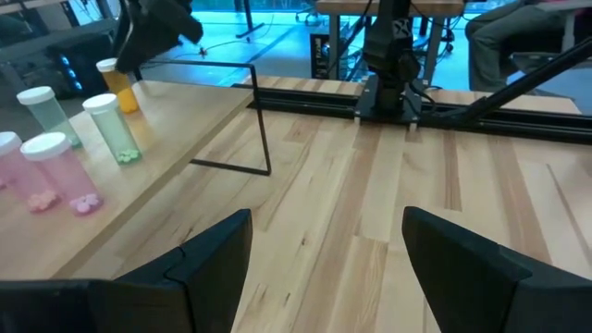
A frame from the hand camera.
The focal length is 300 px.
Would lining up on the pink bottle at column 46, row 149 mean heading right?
No.
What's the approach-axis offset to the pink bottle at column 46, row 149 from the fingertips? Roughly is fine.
Looks like 4 in.
